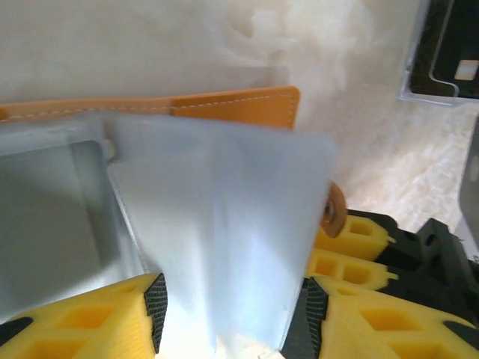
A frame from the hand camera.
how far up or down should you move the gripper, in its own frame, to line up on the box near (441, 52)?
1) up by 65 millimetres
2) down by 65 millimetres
1)
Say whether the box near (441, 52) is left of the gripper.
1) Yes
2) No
2)
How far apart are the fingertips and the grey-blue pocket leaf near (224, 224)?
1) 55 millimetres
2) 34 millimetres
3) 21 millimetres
3)
